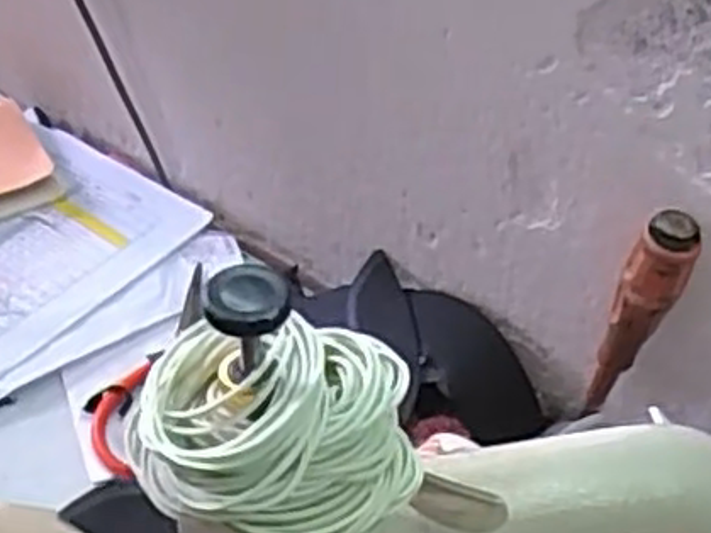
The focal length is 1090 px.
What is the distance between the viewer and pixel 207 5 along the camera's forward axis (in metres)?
0.729

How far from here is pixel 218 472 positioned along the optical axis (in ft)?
0.950

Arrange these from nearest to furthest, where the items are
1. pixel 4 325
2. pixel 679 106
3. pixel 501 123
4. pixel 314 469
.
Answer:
pixel 314 469
pixel 679 106
pixel 501 123
pixel 4 325

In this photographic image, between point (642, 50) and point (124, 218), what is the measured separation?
1.480ft

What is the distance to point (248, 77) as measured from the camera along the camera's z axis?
2.483 ft

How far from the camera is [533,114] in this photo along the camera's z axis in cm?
59.3

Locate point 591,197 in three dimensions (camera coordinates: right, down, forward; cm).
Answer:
(13.0, -3.8, 59.9)

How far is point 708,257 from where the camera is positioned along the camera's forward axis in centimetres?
57.1

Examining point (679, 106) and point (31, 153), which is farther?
point (31, 153)

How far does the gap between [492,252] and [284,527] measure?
39.9 cm

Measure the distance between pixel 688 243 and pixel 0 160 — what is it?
0.550m

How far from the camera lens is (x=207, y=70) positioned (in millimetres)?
772

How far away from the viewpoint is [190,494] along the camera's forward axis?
29.2 centimetres

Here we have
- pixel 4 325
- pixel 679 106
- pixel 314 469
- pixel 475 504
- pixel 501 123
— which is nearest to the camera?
pixel 314 469

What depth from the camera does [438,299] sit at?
2.418ft

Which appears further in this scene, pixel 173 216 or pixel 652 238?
pixel 173 216

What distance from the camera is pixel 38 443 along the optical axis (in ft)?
2.329

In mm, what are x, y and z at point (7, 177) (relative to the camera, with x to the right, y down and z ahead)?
(-267, -68, 847)

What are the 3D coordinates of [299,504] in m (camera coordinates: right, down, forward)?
(-0.015, 0.065, 0.301)

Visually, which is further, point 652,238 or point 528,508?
point 652,238

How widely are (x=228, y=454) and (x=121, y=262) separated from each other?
540mm

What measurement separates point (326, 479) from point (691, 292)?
349 mm

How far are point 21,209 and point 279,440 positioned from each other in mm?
604
